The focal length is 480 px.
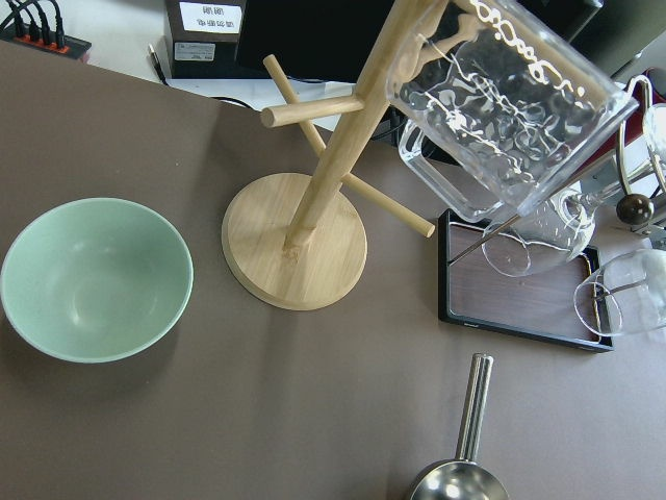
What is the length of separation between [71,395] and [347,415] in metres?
0.23

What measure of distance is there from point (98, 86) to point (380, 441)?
451mm

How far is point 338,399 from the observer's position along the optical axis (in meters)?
0.44

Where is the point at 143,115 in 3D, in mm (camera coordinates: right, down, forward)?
(-199, -139, 501)

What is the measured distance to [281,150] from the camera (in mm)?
535

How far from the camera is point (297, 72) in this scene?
0.55 m

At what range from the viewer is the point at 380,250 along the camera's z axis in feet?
1.71

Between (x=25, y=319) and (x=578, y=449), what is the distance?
0.52 metres

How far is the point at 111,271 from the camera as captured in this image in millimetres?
413

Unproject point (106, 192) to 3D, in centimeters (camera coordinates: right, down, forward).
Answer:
(-21.5, -5.3, 45.5)

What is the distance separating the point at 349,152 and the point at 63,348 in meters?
0.25

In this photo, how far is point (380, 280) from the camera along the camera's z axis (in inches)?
19.91

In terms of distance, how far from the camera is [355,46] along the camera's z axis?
0.52 m

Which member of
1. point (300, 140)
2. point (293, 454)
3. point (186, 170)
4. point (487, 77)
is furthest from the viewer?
point (300, 140)

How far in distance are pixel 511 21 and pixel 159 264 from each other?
320 millimetres

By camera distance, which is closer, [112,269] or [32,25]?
[112,269]

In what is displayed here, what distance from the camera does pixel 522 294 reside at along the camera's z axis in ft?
1.80

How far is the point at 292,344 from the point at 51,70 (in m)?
0.37

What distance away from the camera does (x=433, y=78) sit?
9.61 inches

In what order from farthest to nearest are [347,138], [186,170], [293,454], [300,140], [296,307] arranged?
[300,140] → [186,170] → [296,307] → [293,454] → [347,138]

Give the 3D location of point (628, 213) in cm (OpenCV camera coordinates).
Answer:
(17.5, -2.1, 28.7)

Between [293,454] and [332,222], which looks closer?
[293,454]

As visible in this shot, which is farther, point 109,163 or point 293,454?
point 109,163
